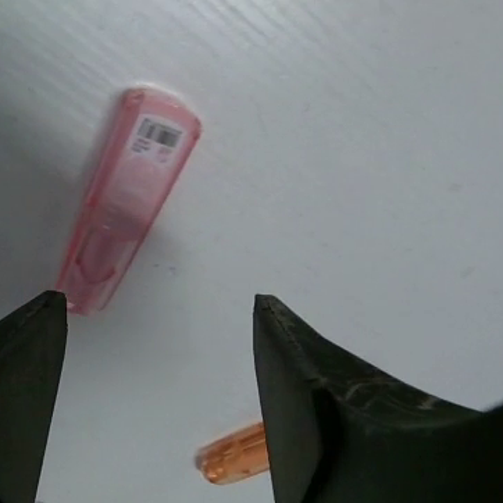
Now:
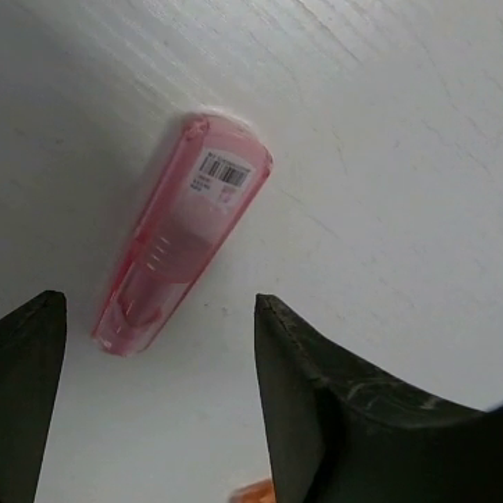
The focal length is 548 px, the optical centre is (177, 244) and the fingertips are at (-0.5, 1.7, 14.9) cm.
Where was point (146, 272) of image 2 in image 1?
[100, 233]
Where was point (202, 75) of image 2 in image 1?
[134, 55]
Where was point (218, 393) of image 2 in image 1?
[176, 351]
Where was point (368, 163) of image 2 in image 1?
[284, 125]
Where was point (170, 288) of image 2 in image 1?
[122, 246]
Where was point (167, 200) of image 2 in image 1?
[112, 165]
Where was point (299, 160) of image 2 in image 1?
[224, 125]
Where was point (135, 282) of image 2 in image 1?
[91, 244]
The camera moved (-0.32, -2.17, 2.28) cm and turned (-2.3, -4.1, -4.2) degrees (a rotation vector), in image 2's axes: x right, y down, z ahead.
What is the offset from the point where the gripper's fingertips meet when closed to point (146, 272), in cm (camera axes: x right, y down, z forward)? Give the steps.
In image 1: (100, 233)
Lens distortion: small
Without the rotation = (100, 233) rotated by (2.3, 4.1, 4.2) degrees = (141, 207)
Shift in y = 207 - 272 = -65 px
Pixels from centre = 207 - 244 = -37 px
Depth = (focal length * move down - pixels from centre * move ahead) / shift = (548 * (-2.17) - (-37) * 2.28) / (-65) = (-1189.16 - (-84.36)) / (-65) = -1104.8 / (-65) = 17.0 cm
Right of the camera = (x - centre x) * depth / focal length = (146 - 177) * 17.0 / 548 = -1.0 cm
Down from the camera = (y - centre y) * depth / focal length = (272 - 244) * 17.0 / 548 = 0.9 cm
Offset = (right, down, depth) - fingertips = (-1.0, 0.9, 17.0) - (-0.5, 1.7, 14.9) = (-0.5, -0.8, 2.1) cm
Between the fingers? no
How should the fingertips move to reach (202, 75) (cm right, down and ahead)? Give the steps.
In image 1: (134, 55)
Lens distortion: small
Without the rotation = (134, 55) rotated by (2.3, 4.1, 4.2) degrees = (188, 29)
Shift in y = 29 - 75 = -46 px
Pixels from centre = 29 - 244 = -215 px
Depth = (focal length * move down - pixels from centre * move ahead) / shift = (548 * (-2.17) - (-215) * 2.28) / (-46) = (-1189.16 - (-490.2)) / (-46) = -698.96 / (-46) = 15.2 cm
Right of the camera = (x - centre x) * depth / focal length = (202 - 177) * 15.2 / 548 = 0.7 cm
Down from the camera = (y - centre y) * depth / focal length = (75 - 244) * 15.2 / 548 = -4.7 cm
Offset = (right, down, depth) - fingertips = (0.7, -4.7, 15.2) - (-0.5, 1.7, 14.9) = (1.2, -6.4, 0.3) cm
Between the fingers? no
